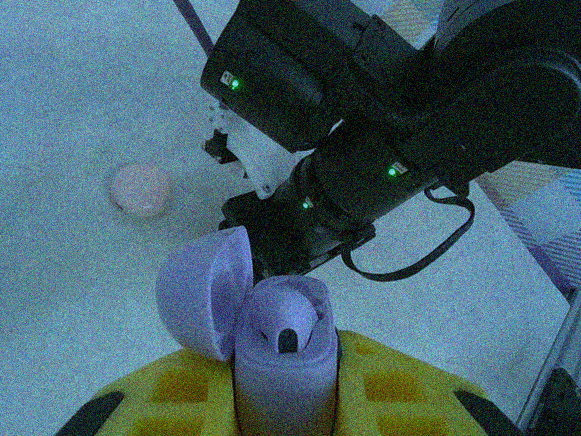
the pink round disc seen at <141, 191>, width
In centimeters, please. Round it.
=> Looks like 5 cm.
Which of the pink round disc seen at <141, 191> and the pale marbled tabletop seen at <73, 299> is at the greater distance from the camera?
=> The pink round disc sits farther back.
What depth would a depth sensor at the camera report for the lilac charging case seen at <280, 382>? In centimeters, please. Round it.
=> I'd estimate 6 cm.
